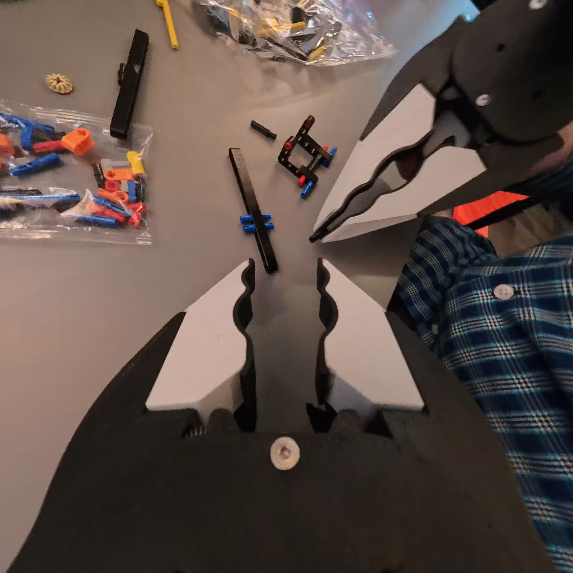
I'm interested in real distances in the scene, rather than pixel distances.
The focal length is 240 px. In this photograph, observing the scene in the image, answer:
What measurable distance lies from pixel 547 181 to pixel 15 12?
1.367 ft

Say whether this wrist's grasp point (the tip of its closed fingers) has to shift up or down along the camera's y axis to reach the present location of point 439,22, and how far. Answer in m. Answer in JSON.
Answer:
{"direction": "up", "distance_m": 0.443}

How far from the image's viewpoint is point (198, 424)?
0.064 m

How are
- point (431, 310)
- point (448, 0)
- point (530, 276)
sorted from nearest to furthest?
point (530, 276) → point (431, 310) → point (448, 0)

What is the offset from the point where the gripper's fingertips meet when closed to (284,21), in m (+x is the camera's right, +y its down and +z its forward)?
(-0.002, -0.254, 0.093)

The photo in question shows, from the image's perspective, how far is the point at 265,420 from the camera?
6.02 inches

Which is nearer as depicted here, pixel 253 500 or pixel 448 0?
pixel 253 500

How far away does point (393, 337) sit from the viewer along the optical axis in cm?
8.2

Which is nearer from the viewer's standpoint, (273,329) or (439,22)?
(273,329)

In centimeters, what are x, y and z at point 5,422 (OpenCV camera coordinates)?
(-12.9, 6.2, 11.1)

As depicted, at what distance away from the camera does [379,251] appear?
22.9 cm

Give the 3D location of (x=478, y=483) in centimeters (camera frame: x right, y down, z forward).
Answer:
(3.9, 4.0, 4.8)

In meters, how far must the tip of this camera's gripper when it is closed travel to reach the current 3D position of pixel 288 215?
0.064

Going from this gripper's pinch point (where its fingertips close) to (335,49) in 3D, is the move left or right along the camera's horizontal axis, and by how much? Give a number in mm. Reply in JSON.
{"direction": "right", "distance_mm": 55}

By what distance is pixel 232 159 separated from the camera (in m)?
0.187

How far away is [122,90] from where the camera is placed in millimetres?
160

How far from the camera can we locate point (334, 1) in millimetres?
286

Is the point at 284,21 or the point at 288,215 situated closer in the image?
the point at 288,215

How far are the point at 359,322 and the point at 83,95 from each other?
227 millimetres

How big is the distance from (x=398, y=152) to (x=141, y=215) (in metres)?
0.166

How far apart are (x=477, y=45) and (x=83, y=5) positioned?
26.5 centimetres

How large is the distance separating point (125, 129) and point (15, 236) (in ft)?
0.290

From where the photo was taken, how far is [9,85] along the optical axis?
14.5 centimetres

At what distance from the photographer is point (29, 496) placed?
10.8cm

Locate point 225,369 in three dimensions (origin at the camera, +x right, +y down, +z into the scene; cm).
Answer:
(-1.8, 2.4, 7.1)

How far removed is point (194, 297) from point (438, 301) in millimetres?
246

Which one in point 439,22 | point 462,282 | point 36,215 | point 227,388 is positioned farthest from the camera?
point 439,22
